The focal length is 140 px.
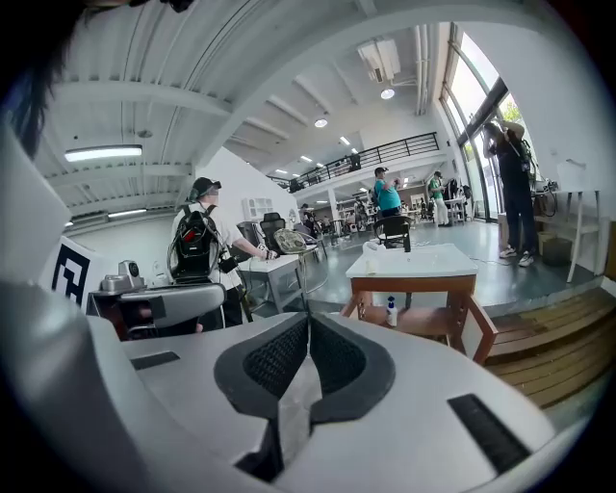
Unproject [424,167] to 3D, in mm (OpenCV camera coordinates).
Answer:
(4473, -2882, 4495)

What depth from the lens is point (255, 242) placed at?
2819mm

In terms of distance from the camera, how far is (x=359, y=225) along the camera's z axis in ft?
19.471

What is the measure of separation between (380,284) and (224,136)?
2639mm

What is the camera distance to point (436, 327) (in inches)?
21.74

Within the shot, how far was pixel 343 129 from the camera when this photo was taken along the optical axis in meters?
5.430

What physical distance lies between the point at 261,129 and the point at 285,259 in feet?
21.266

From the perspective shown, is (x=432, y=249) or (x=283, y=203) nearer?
(x=432, y=249)

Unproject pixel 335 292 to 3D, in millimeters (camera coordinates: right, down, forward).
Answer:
(266, 562, 1518)

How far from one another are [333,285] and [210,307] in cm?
168.4

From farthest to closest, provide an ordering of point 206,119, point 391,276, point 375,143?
point 375,143
point 206,119
point 391,276

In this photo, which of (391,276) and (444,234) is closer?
(391,276)

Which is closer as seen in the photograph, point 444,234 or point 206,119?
point 206,119

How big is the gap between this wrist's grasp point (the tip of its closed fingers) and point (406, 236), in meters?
0.902

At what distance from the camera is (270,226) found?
2.788 meters

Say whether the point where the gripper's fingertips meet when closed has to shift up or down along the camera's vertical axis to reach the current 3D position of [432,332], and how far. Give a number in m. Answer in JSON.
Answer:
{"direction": "down", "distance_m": 0.413}

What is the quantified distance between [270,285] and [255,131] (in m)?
6.798

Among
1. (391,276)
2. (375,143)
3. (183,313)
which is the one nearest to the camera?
(183,313)

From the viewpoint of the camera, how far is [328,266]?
8.191 feet

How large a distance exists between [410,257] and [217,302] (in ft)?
3.147

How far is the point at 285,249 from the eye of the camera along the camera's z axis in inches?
66.14

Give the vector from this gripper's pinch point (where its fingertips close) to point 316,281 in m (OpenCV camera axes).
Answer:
(0.078, 0.495, 1.788)

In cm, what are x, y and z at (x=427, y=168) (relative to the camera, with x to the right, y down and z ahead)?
(465.7, -288.8, 452.7)

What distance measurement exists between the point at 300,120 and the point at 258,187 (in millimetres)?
3708

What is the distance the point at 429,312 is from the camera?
2.223 ft

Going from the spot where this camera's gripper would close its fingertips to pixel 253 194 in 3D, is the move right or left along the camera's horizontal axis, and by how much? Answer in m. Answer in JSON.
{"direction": "left", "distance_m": 1.743}

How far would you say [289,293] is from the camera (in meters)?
1.360
